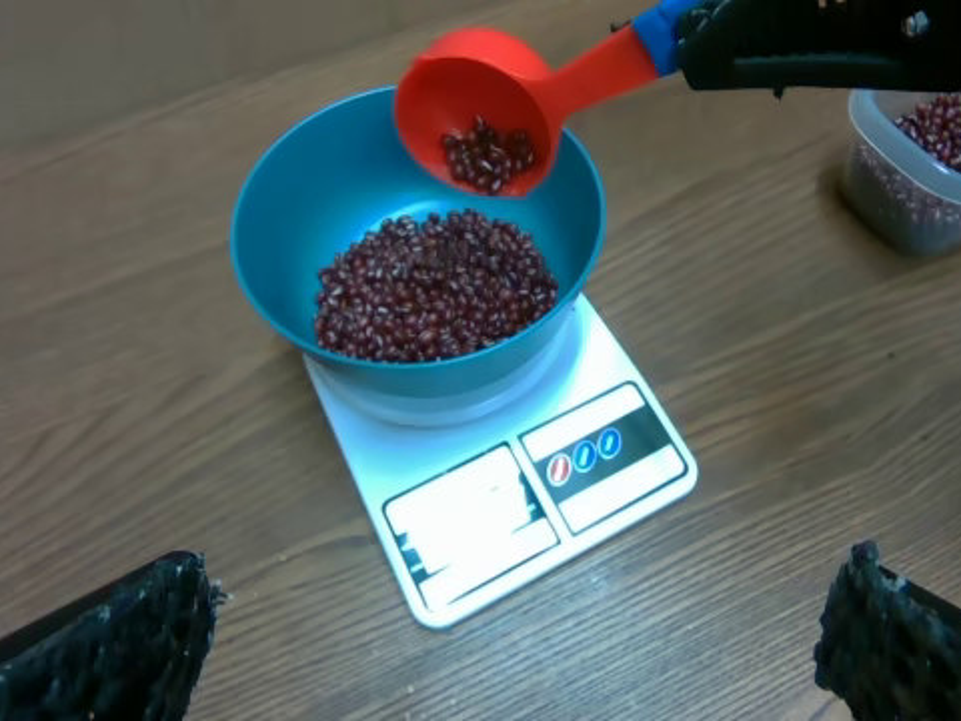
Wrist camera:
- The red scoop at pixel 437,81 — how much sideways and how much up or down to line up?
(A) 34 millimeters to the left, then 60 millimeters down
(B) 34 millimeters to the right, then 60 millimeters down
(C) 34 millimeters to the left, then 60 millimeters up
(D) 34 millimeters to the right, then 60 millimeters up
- (C)
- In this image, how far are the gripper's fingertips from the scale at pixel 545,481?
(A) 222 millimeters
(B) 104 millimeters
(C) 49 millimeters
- (A)
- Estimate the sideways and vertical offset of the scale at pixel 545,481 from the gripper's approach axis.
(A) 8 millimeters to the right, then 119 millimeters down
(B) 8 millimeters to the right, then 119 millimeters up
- (A)
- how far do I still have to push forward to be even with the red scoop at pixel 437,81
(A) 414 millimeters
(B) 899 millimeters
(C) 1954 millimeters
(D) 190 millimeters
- (D)
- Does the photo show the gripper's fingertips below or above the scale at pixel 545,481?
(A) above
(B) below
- (B)
